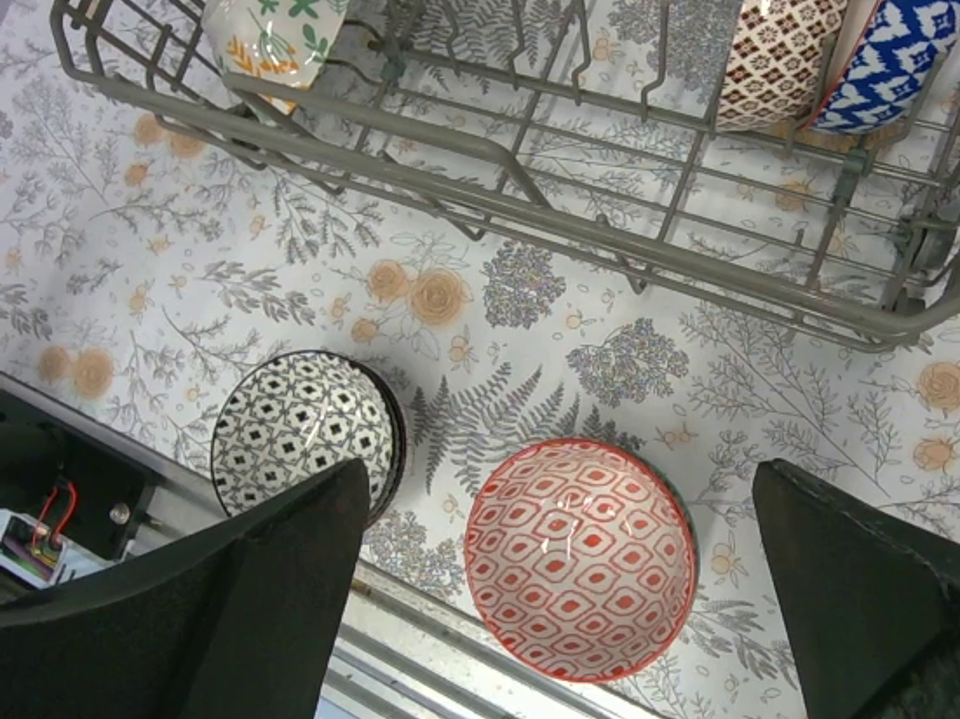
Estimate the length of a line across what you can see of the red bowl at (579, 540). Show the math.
True size ≈ 11.6 cm
Edges: (581, 439), (581, 681)
Size in the image = 681 − 439 = 242 px
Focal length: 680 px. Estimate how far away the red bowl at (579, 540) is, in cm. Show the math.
Distance from the camera = focal length × true size ÷ size in the image = 680 × 11.6 ÷ 242 = 32.6 cm
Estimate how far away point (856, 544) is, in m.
0.10
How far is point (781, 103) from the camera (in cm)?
33.9
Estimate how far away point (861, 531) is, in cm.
9.7
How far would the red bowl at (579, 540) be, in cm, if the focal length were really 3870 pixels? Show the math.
Distance from the camera = focal length × true size ÷ size in the image = 3870 × 11.6 ÷ 242 = 185.5 cm
